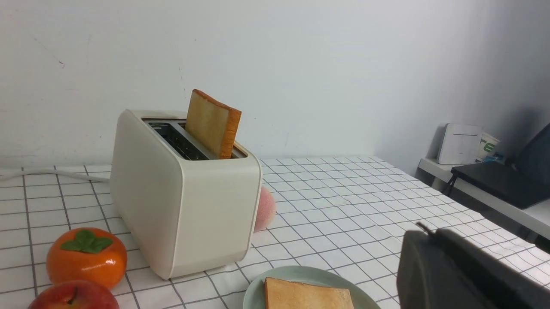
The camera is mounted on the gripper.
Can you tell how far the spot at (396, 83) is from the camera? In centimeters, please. 109.5 cm.
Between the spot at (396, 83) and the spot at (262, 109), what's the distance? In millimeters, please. 432 mm.
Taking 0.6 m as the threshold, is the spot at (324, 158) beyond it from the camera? Yes.
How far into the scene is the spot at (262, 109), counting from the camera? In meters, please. 0.894 m.
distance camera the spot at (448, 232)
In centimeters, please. 11.2 cm.
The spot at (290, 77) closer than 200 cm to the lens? Yes.
